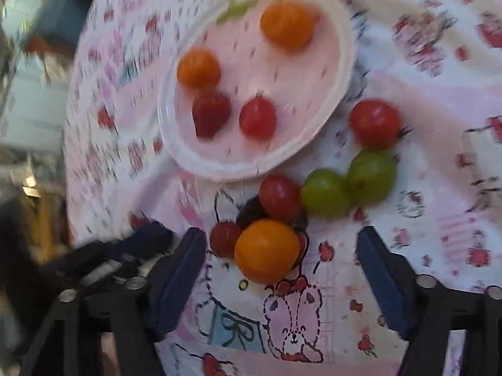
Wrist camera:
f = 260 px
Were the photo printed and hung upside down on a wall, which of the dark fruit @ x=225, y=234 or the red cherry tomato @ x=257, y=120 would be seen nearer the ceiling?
the dark fruit
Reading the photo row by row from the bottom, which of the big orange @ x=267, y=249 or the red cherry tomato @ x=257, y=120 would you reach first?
the big orange
